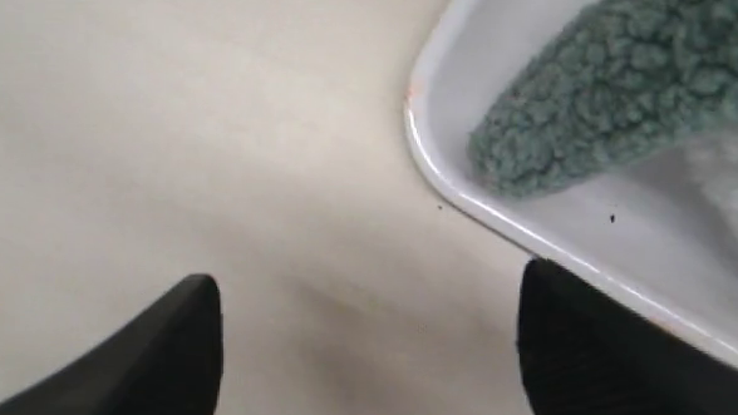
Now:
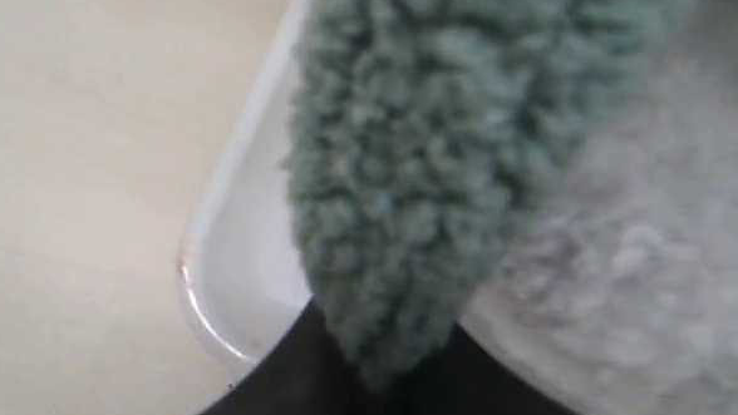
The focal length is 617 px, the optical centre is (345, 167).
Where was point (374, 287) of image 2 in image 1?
moved
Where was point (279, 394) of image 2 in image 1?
on the gripper
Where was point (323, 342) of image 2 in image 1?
on the gripper
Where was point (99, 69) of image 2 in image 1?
out of view
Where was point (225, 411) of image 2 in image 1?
on the gripper
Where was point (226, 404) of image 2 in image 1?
on the gripper
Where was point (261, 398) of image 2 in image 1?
on the gripper
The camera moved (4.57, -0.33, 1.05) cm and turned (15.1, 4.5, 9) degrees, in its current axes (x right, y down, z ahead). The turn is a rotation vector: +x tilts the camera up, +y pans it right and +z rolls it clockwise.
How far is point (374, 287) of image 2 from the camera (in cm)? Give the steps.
In image 1: it moved, so can't triangulate
Estimated depth ~ 7.8 cm
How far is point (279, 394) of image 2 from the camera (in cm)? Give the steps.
In image 1: it moves with the camera, so can't triangulate
Estimated depth ~ 7.2 cm
